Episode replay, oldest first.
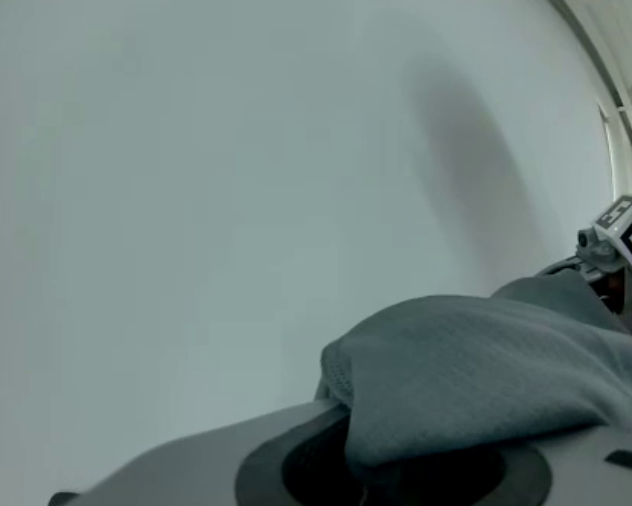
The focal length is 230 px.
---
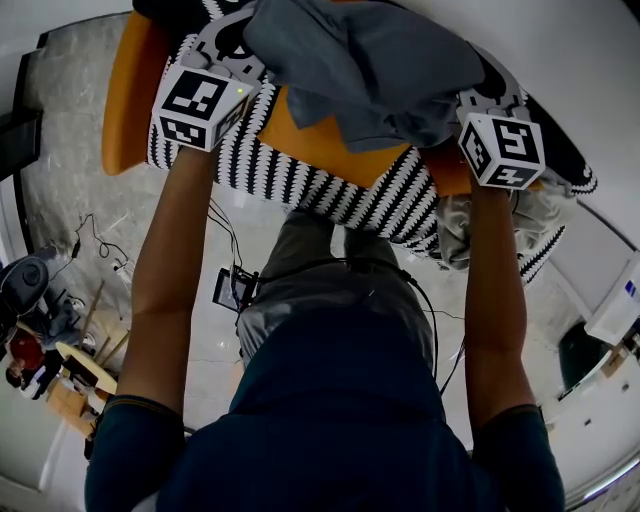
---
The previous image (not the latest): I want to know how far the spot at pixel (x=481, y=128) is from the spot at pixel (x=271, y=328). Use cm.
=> 59.3cm
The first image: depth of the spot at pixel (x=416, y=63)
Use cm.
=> 37.5cm
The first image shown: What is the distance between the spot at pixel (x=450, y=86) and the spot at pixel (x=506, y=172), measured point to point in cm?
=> 24.5cm
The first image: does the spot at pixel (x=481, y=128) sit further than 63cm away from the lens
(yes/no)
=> no
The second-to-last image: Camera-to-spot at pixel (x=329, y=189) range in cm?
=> 34.3cm
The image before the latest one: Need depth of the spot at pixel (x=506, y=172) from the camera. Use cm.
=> 41.9cm
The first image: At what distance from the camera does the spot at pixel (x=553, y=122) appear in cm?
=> 46.3cm
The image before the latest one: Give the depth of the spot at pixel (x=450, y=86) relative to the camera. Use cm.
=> 39.2cm
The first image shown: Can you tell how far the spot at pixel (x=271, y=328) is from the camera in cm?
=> 32.5cm
